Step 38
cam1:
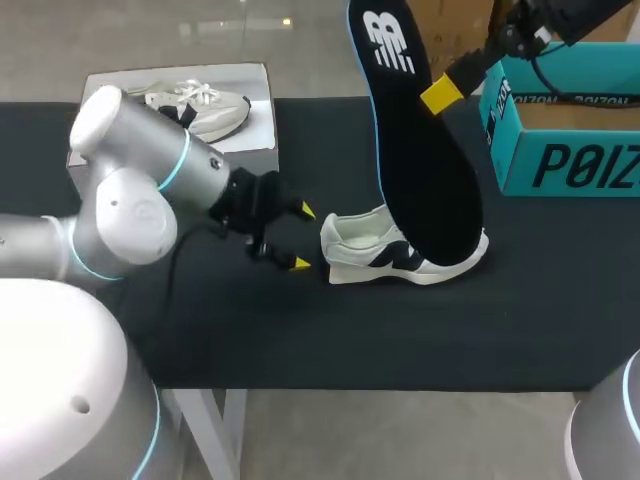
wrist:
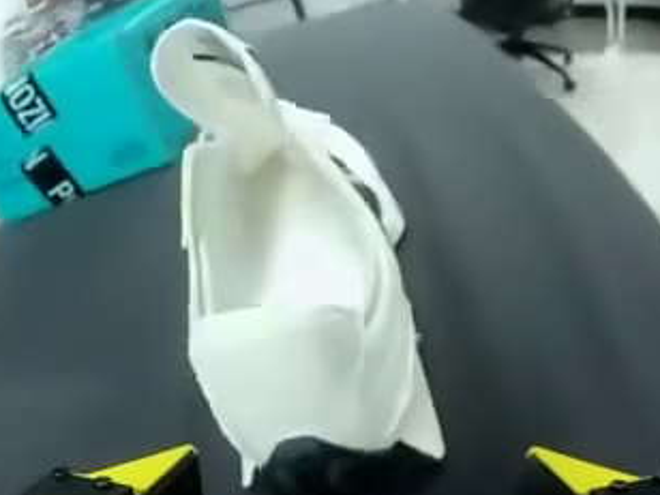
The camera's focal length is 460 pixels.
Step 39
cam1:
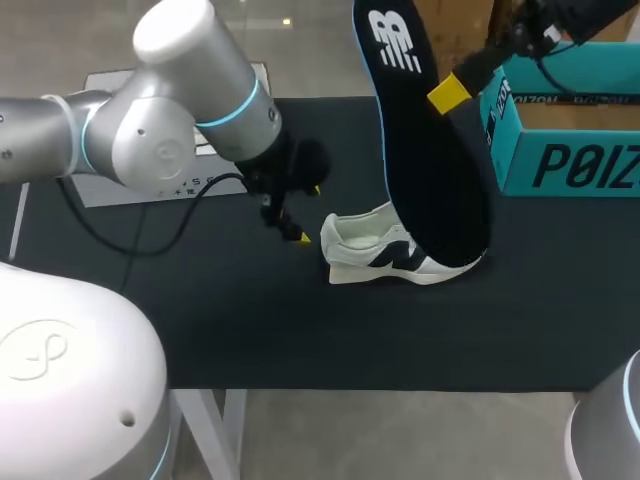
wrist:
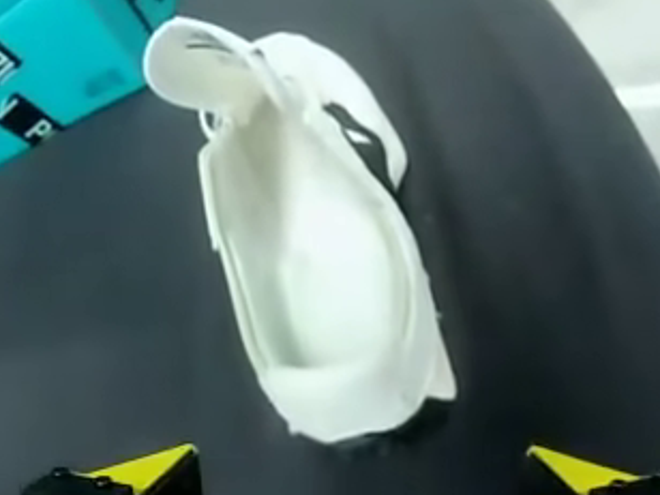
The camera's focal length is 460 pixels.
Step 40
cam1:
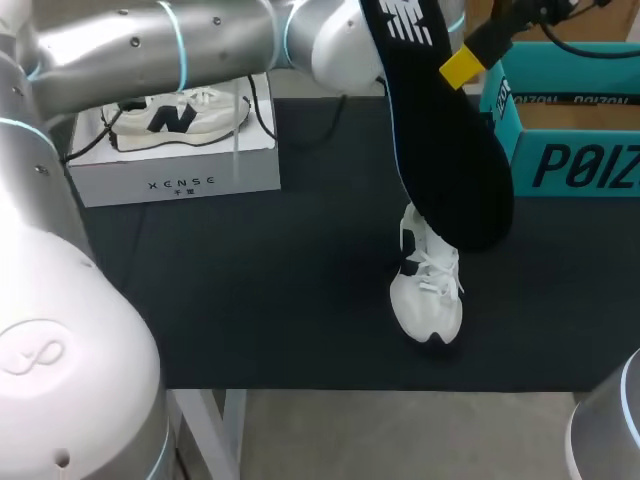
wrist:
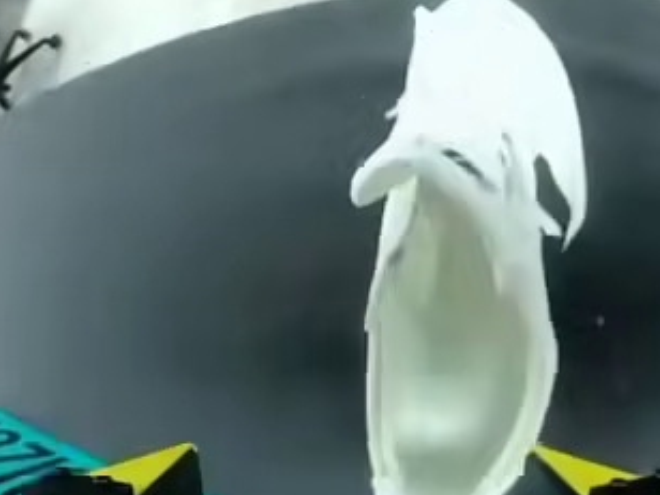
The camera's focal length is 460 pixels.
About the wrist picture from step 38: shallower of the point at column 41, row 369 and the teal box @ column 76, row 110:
the point at column 41, row 369
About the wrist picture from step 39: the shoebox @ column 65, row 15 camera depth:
311 millimetres
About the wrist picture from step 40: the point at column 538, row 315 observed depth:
169 millimetres
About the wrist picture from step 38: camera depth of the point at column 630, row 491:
60 millimetres
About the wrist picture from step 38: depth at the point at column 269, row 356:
114 millimetres
